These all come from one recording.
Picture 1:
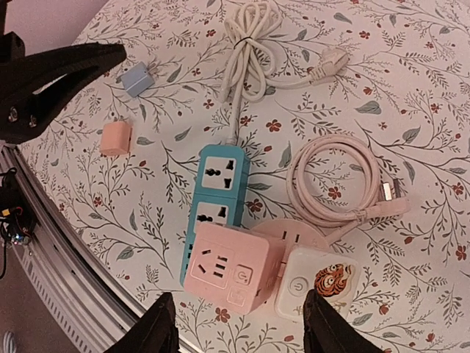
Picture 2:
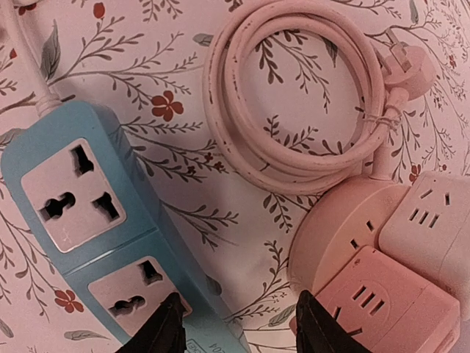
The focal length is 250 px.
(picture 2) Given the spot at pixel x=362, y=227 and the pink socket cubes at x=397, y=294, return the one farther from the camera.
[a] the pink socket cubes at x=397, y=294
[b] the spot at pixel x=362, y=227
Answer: [b]
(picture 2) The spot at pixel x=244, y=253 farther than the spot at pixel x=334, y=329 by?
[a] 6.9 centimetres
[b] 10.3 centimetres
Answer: [a]
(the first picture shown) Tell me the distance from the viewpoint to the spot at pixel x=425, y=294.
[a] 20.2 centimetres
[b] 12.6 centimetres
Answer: [a]
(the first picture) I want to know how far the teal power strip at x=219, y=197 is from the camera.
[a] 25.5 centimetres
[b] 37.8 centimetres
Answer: [a]
